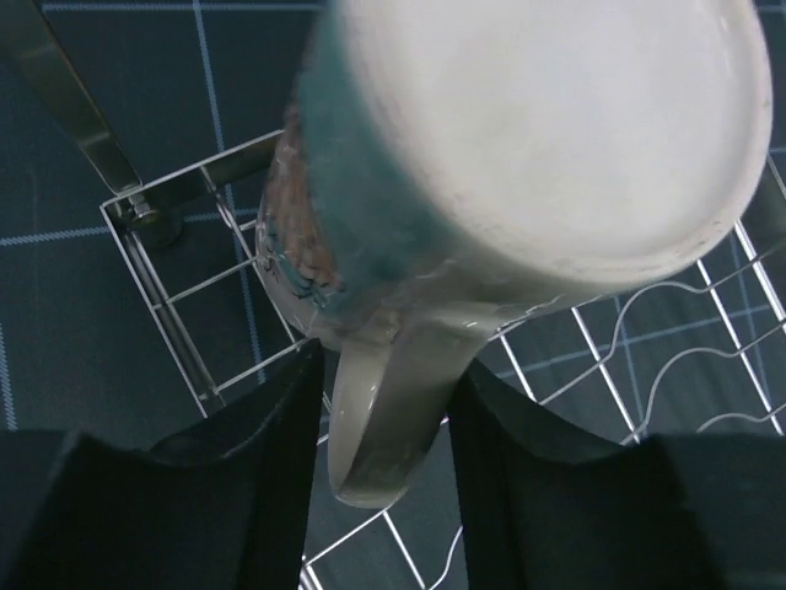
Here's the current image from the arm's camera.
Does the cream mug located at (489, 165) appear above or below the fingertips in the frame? above
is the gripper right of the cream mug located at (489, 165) no
